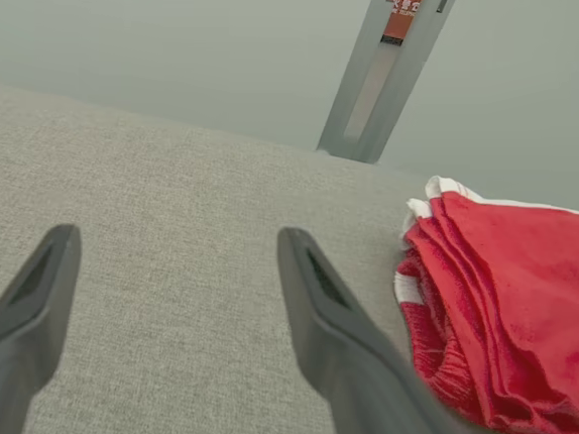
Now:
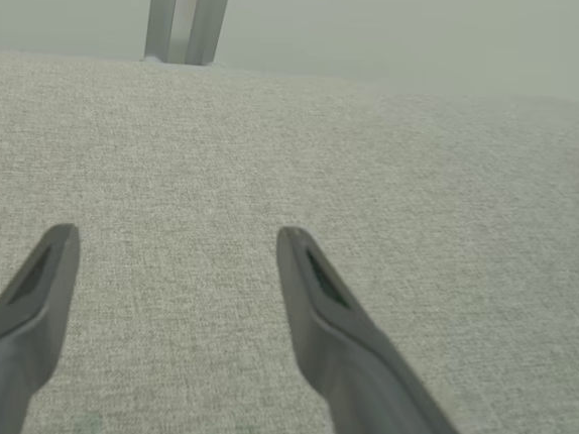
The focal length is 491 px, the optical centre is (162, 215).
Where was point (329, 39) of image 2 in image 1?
[494, 155]
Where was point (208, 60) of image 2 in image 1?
[373, 157]
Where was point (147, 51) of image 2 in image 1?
[320, 145]
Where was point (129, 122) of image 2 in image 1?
[340, 198]
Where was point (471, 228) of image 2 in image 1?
out of view
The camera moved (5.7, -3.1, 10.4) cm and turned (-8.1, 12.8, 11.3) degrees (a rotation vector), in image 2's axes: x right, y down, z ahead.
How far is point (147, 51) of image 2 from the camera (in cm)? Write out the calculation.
Same point in image 1: (320, 145)
Lens distortion: small
Without the rotation = (320, 145) rotated by (8.1, -12.8, -11.3) degrees = (186, 58)
Shift in x = 186 - 147 = 39 px
Pixels from centre = 186 - 162 = 24 px
Depth = (focal length * move right - pixels from centre * move ahead) / shift = (491 * 5.7 - 24 * 10.4) / 39 = (2798.7 - 249.6) / 39 = 2549.1 / 39 = 65.4 cm
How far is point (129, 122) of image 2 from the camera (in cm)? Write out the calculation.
Same point in image 1: (340, 198)
Lens distortion: small
Without the rotation = (340, 198) rotated by (8.1, -12.8, -11.3) degrees = (213, 107)
Shift in x = 213 - 129 = 84 px
Pixels from centre = 213 - 162 = 51 px
Depth = (focal length * move right - pixels from centre * move ahead) / shift = (491 * 5.7 - 51 * 10.4) / 84 = (2798.7 - 530.4) / 84 = 2268.3 / 84 = 27.0 cm
